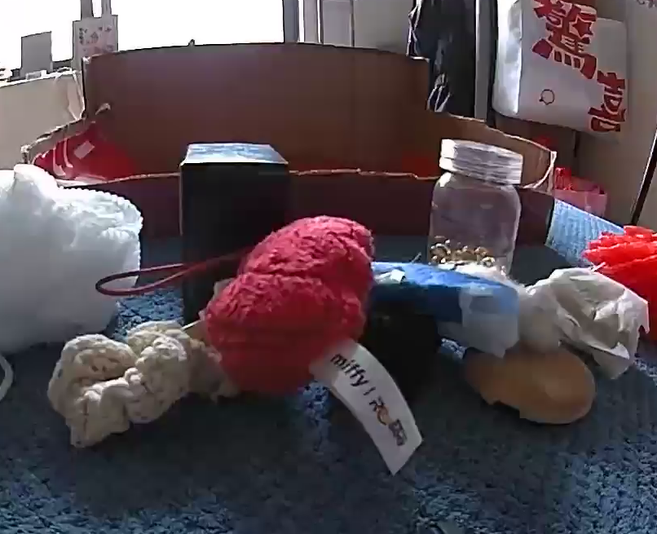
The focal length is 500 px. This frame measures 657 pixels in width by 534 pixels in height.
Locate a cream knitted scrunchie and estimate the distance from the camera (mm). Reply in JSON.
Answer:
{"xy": [125, 381], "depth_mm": 123}

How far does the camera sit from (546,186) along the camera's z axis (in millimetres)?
337

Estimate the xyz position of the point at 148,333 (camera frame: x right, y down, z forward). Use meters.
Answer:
(-0.051, 0.019, 0.136)

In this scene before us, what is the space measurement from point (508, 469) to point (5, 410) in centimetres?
15.8

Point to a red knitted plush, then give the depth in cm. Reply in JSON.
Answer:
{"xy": [288, 307], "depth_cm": 12.7}

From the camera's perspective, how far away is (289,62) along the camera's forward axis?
51.5cm

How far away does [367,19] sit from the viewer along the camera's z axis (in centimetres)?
184.5

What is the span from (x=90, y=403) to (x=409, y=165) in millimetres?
504

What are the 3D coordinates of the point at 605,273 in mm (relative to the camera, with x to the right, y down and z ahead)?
(148, -5, 238)

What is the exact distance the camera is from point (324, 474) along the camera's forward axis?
4.90 inches

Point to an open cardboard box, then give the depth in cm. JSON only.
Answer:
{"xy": [288, 103], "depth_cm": 53.1}

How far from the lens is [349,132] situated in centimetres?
55.9

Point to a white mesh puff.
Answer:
(15,254)

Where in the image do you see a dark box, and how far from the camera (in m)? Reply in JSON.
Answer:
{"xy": [235, 209], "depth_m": 0.188}

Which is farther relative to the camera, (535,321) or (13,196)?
(535,321)

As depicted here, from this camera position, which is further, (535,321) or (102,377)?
(535,321)

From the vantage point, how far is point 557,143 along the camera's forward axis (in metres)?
1.209

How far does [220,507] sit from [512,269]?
24.9 cm

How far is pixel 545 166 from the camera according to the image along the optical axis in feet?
1.131

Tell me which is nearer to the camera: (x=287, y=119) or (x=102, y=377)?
(x=102, y=377)

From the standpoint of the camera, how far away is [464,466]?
13.3 centimetres
